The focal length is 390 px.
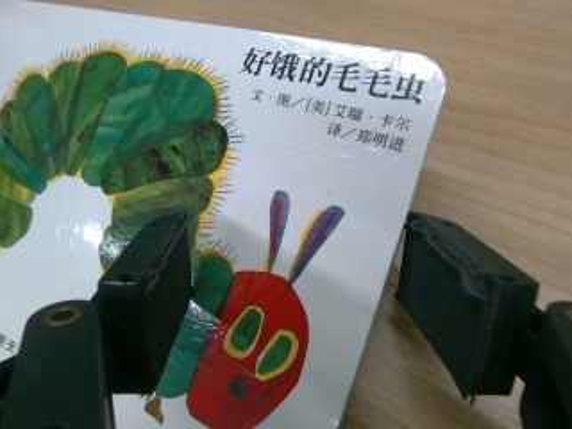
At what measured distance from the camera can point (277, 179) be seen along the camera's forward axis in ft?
0.298

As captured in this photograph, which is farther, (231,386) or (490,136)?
(490,136)

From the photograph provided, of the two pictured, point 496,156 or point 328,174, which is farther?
point 496,156

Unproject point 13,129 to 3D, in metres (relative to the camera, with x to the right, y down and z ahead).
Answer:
(-0.091, -0.029, 0.124)

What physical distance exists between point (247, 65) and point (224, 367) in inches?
2.88

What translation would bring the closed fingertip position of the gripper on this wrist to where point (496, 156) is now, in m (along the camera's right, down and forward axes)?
(0.068, -0.026, 0.020)

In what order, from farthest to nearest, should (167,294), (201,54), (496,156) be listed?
(496,156) > (201,54) > (167,294)

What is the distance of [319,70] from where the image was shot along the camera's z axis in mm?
93

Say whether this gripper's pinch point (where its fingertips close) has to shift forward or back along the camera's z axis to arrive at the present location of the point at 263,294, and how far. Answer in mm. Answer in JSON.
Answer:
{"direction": "back", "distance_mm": 26}

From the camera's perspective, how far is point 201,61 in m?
0.101

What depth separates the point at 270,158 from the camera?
9.2 centimetres

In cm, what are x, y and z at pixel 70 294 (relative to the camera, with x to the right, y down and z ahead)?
(-5.8, 2.2, 10.1)

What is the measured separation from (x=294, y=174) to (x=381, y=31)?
111 mm

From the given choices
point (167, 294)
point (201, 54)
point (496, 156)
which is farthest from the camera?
point (496, 156)

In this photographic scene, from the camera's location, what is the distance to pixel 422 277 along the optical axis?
8.5 centimetres

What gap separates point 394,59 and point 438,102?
0.047ft

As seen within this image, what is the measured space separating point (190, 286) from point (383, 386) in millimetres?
62

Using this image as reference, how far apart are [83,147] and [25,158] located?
25mm

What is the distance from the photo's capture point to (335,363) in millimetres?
81

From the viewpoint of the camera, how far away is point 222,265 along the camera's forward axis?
0.091 metres

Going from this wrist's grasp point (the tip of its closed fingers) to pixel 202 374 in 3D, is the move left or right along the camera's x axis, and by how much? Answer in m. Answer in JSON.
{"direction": "left", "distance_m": 0.021}

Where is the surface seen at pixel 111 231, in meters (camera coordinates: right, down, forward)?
(-0.046, 0.005, 0.100)

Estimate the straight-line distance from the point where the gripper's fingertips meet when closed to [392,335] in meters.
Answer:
0.041

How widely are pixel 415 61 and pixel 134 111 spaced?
0.073 metres

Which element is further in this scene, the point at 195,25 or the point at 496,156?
the point at 496,156

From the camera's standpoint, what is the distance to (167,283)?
73 millimetres

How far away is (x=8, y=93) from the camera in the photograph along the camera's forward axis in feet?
0.425
